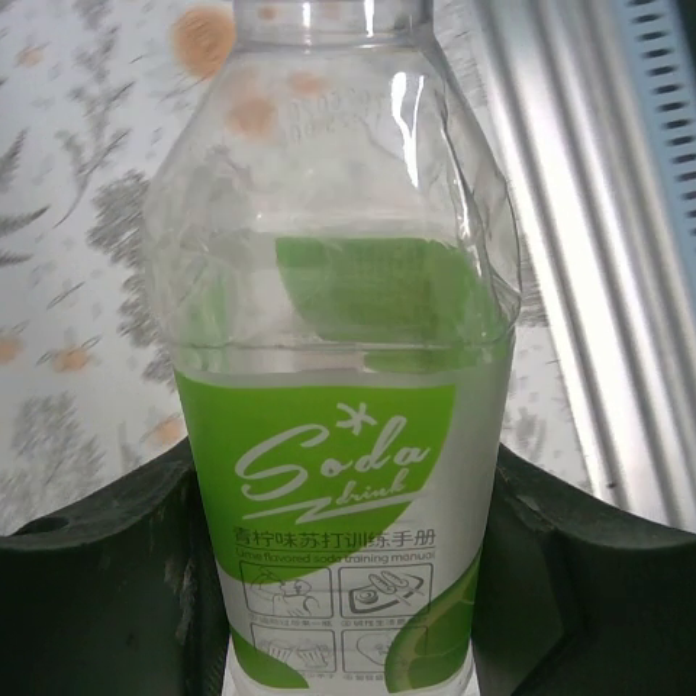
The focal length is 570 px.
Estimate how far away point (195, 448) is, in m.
0.090
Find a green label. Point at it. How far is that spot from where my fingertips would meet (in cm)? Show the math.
Where the fingertips would meet: at (347, 421), depth ≈ 14.9 cm
Green label: at (297, 463), depth ≈ 8.1 cm
Ahead = object depth − fingertip depth = 8.1 − 14.9 = -6.8 cm
Right of the fingertips ≈ -0.8 cm
Down from the fingertips ≈ -0.2 cm
Straight-line distance = √(ahead² + right² + down²) = √((-6.8)² + (-0.8)² + (-0.2)²) = 6.8 cm
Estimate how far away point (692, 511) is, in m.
0.327
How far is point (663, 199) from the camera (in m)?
0.335
